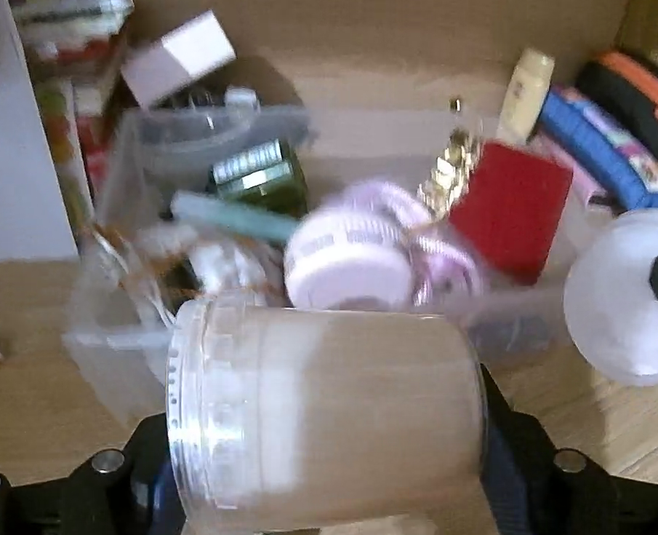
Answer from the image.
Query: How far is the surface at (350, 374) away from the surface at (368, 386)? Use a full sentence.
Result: The 3D distance between the surface at (350, 374) and the surface at (368, 386) comes to 0.5 centimeters.
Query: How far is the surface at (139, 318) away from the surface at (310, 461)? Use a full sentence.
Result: The 3D distance between the surface at (139, 318) and the surface at (310, 461) comes to 11.3 centimeters.
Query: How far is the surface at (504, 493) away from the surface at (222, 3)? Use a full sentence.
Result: The 3D distance between the surface at (504, 493) and the surface at (222, 3) comes to 33.7 centimeters.
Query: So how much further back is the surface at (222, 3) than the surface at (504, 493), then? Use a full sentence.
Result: The difference in camera distance, the surface at (222, 3) minus the surface at (504, 493), is 20.6 centimeters.
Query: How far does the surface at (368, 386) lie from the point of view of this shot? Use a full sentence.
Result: Seen from the camera, the surface at (368, 386) lies at a depth of 9.4 centimeters.
